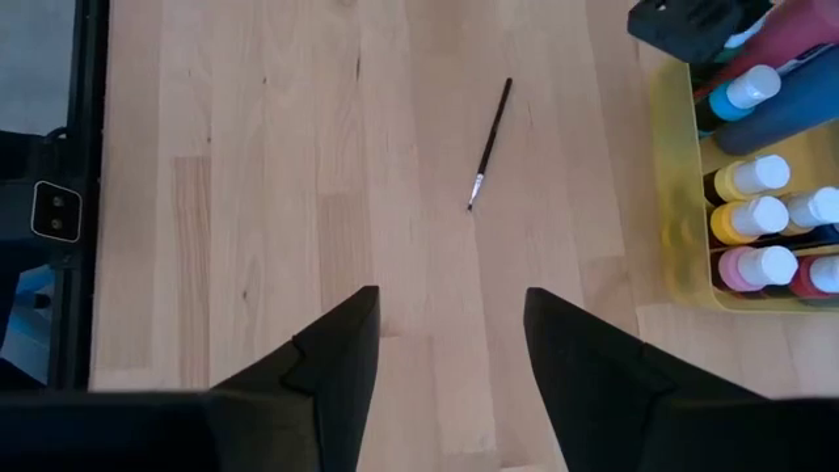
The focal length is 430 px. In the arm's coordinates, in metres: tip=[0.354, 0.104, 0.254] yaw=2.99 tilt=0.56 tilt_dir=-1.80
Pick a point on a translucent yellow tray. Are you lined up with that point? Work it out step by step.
Translucent yellow tray: pixel (686, 159)
Going straight down, the gripper lands at: (414, 317)
Gap right in the picture: about 0.231 m
Gap up in the picture: about 0.133 m
Picture right, in the arm's axes = (cos(yaw), sin(yaw)) = (cos(2.99), sin(2.99)) = (-0.989, 0.151)
Picture up, in the arm's axes = (-sin(yaw), cos(yaw)) = (-0.151, -0.989)
Move = gap right * picture right + gap up * picture up = 0.231 * (-0.989, 0.151) + 0.133 * (-0.151, -0.989) = (-0.249, -0.097) m
New position = tip + move = (0.354, 0.104) + (-0.249, -0.097) = (0.105, 0.007) m
Length of the move = sqrt((-0.249)^2 + (-0.097)^2) = 0.267 m
Lined up (within 0.02 m)? 0.267 >= 0.02, so no
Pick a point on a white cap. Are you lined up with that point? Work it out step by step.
White cap: pixel (755, 85)
Going straight down, the gripper lands at: (414, 317)
Gap right in the picture: about 0.257 m
Gap up in the picture: about 0.174 m
Picture right, in the arm's axes = (cos(yaw), sin(yaw)) = (cos(2.99), sin(2.99)) = (-0.989, 0.151)
Picture up, in the arm's axes = (-sin(yaw), cos(yaw)) = (-0.151, -0.989)
Move = gap right * picture right + gap up * picture up = 0.257 * (-0.989, 0.151) + 0.174 * (-0.151, -0.989) = (-0.280, -0.133) m
New position = tip + move = (0.354, 0.104) + (-0.280, -0.133) = (0.074, -0.029) m
Length of the move = sqrt((-0.280)^2 + (-0.133)^2) = 0.310 m
Lined up (within 0.02 m)? 0.310 >= 0.02, so no
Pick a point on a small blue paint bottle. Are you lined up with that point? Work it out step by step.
Small blue paint bottle: pixel (729, 104)
Going straight down, the gripper lands at: (414, 317)
Gap right in the picture: about 0.252 m
Gap up in the picture: about 0.170 m
Picture right, in the arm's axes = (cos(yaw), sin(yaw)) = (cos(2.99), sin(2.99)) = (-0.989, 0.151)
Picture up, in the arm's axes = (-sin(yaw), cos(yaw)) = (-0.151, -0.989)
Move = gap right * picture right + gap up * picture up = 0.252 * (-0.989, 0.151) + 0.170 * (-0.151, -0.989) = (-0.275, -0.130) m
New position = tip + move = (0.354, 0.104) + (-0.275, -0.130) = (0.079, -0.026) m
Length of the move = sqrt((-0.275)^2 + (-0.130)^2) = 0.304 m
Lined up (within 0.02 m)? 0.304 >= 0.02, so no
